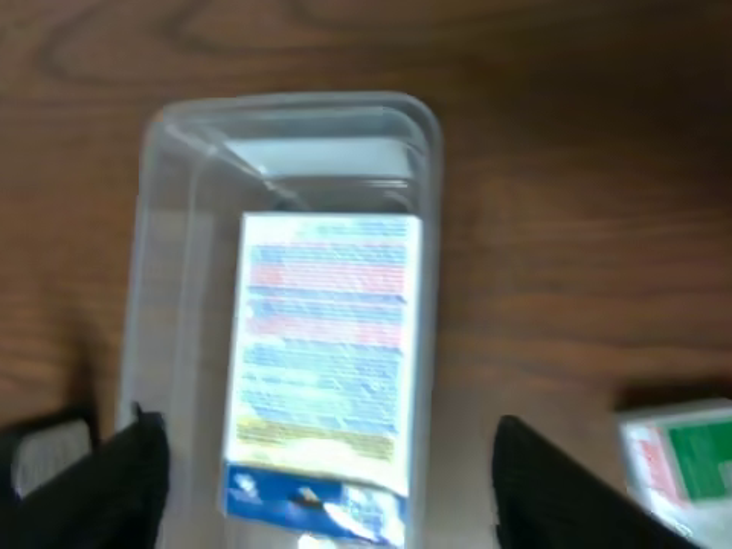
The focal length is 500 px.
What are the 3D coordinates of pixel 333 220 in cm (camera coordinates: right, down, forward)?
(-1.7, -2.8, 25.2)

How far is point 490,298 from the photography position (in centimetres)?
27.6

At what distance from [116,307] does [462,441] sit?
23.8 centimetres

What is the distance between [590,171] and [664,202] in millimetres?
38

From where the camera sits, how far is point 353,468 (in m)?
0.252

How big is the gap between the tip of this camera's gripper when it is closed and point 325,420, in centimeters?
16.7

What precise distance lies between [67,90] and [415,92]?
25.5cm

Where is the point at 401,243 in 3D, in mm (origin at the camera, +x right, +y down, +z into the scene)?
(17, -16, 250)

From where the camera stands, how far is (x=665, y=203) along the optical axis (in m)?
0.261

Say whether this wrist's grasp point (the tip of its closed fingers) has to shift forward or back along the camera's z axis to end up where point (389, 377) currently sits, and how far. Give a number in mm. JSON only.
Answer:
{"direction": "forward", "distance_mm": 156}

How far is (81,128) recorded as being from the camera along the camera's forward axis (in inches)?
13.41

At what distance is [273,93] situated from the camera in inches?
12.22

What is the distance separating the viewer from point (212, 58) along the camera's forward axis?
321 millimetres

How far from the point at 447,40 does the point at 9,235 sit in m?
0.336

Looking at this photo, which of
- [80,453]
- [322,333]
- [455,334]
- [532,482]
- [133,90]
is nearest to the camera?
[532,482]

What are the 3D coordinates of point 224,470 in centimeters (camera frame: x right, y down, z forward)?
(-7.8, 10.8, 26.8)

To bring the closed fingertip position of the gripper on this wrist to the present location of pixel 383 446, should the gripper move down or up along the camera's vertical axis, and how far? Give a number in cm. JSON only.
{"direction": "down", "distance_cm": 5.2}

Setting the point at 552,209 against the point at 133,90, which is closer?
the point at 552,209

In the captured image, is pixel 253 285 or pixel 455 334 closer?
pixel 253 285

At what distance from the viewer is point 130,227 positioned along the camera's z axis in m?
0.327

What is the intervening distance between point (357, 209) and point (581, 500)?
0.781 ft

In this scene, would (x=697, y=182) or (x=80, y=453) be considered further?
(x=80, y=453)

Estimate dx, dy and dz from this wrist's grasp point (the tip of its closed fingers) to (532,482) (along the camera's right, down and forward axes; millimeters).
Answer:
(33, -2, -16)

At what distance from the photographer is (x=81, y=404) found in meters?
0.327

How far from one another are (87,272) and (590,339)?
320mm

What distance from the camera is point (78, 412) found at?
32.0 centimetres

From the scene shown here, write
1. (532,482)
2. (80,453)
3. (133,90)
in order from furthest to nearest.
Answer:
1. (133,90)
2. (80,453)
3. (532,482)
